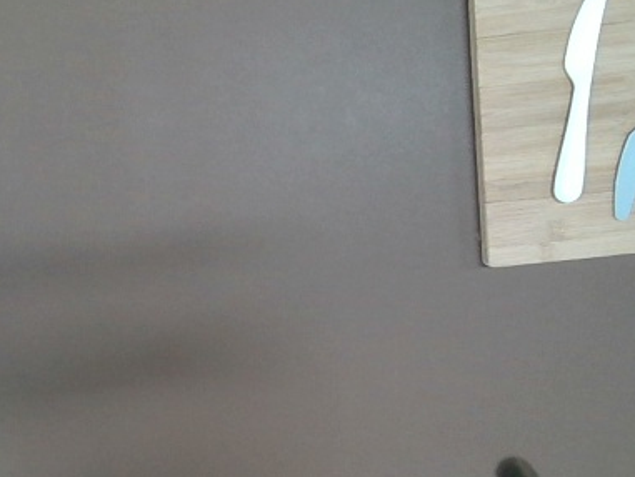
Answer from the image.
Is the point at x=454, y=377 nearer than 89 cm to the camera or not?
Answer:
Yep
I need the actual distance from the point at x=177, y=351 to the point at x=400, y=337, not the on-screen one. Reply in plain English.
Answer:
Estimated: 19.8 cm.
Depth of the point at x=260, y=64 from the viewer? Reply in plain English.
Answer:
Maybe 54.3 cm.
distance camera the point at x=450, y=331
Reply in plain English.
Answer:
58.1 cm or so.
